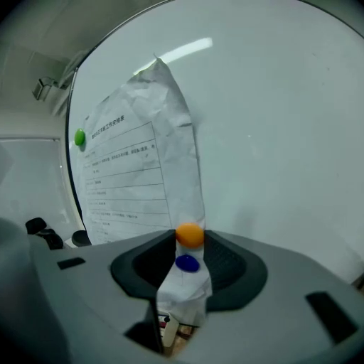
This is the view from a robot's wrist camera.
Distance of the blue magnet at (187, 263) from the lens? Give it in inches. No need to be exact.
~4 inches
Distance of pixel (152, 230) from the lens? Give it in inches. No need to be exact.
~5 inches
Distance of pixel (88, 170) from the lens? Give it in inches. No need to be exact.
~6 inches
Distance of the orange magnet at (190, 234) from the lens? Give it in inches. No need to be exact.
~4 inches
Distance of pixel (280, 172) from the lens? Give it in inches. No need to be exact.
~3 inches
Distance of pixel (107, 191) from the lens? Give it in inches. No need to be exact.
~5 inches
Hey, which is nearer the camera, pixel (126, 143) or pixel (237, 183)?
pixel (237, 183)
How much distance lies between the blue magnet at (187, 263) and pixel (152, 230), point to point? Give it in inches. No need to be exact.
~2 inches
